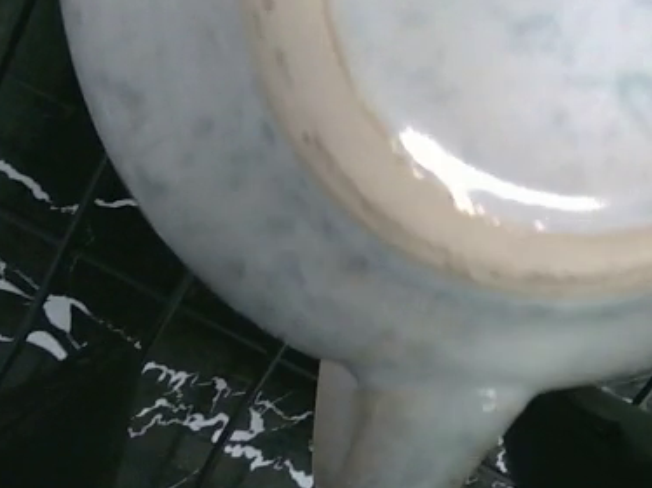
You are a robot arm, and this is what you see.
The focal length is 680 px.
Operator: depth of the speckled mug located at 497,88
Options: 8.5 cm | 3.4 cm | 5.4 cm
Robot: 5.4 cm
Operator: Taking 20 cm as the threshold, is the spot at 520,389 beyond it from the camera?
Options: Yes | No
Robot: No
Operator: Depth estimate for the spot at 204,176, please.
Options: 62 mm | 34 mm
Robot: 62 mm
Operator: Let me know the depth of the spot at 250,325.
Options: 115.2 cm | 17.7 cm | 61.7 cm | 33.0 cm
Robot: 17.7 cm
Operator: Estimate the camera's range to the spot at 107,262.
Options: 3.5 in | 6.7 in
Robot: 6.7 in
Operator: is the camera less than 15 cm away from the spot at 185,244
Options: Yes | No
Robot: Yes
